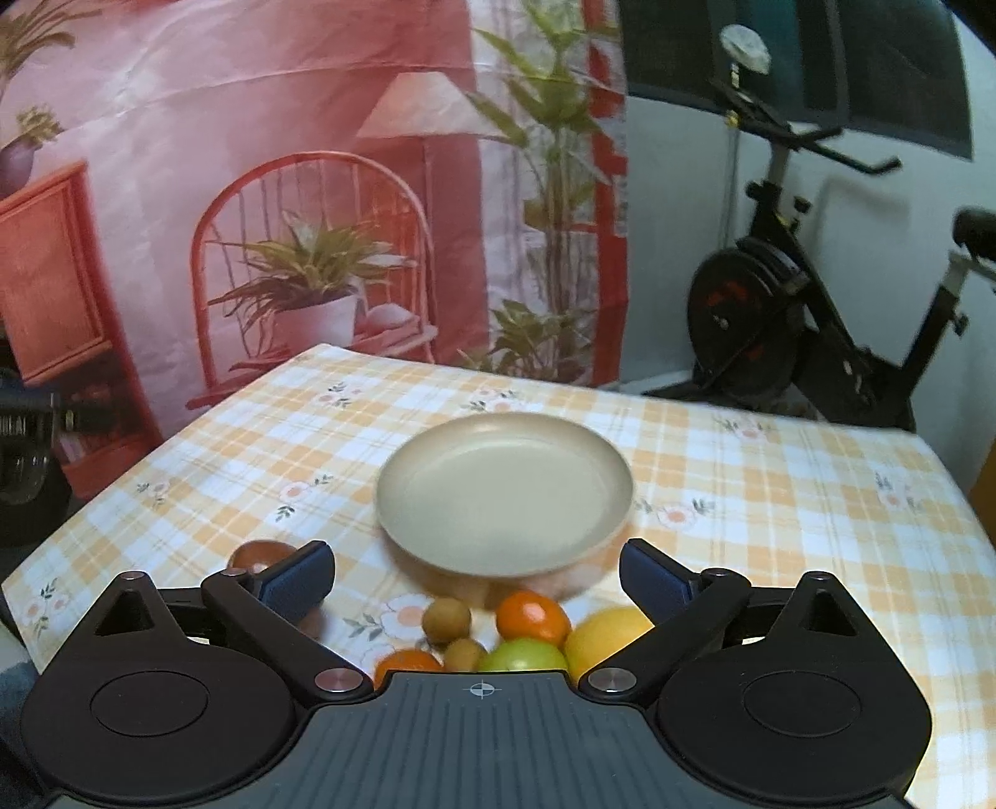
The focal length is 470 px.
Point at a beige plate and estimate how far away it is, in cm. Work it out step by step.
Position in the image: (503, 495)
Edges: (376, 503), (634, 487)
Size in pixels = sqrt((634 - 376)^2 + (503 - 487)^2) = 258 px
True size ≈ 19.4 cm
Depth = focal length * true size / size in pixels = 470 * 19.4 / 258 = 35.3 cm
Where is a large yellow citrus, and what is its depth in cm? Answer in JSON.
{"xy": [603, 633], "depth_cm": 20.4}
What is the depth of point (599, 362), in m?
1.103
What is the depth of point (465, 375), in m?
0.578
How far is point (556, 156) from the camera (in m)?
0.799
